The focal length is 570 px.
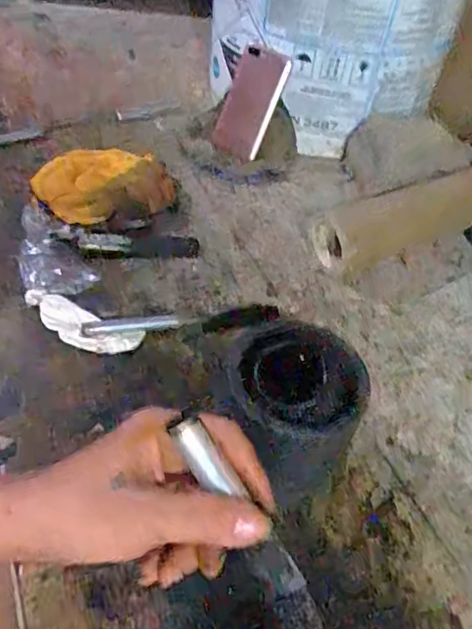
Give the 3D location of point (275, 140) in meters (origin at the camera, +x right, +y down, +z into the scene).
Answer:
(0.055, -0.242, 0.770)

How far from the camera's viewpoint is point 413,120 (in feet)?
2.44

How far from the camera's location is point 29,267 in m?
0.55

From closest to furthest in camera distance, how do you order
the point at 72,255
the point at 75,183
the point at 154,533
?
the point at 154,533 < the point at 72,255 < the point at 75,183

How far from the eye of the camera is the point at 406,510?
1.477ft

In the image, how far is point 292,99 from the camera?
73.3cm

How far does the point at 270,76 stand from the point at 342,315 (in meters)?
0.34

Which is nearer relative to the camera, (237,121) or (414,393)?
(414,393)

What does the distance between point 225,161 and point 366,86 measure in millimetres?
210

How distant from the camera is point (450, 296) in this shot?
0.64 m

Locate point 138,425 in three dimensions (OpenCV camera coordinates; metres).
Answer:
(-0.052, 0.059, 0.310)

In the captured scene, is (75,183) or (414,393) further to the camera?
(75,183)

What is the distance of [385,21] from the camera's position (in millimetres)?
652

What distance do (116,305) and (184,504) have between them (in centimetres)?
31.1

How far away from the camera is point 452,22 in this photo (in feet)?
2.22

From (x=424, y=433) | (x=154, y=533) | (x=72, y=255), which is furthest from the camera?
(x=72, y=255)

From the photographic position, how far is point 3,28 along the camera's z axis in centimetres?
89.6

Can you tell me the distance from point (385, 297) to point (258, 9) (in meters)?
0.40

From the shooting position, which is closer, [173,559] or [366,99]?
[173,559]

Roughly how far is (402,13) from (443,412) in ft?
1.52

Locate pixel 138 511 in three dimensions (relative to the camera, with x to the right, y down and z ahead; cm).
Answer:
(-4.7, 9.4, 28.4)

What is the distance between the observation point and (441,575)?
1.386 feet

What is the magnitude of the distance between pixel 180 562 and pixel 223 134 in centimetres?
58.1
